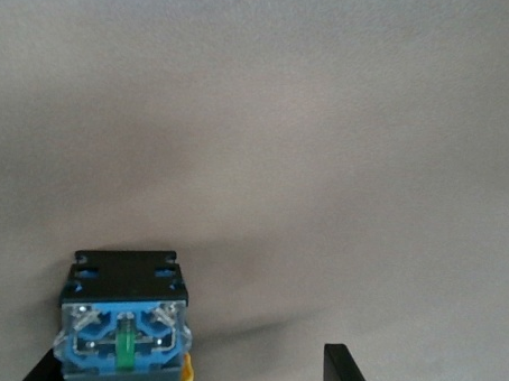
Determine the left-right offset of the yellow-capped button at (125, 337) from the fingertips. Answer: 19 millimeters left
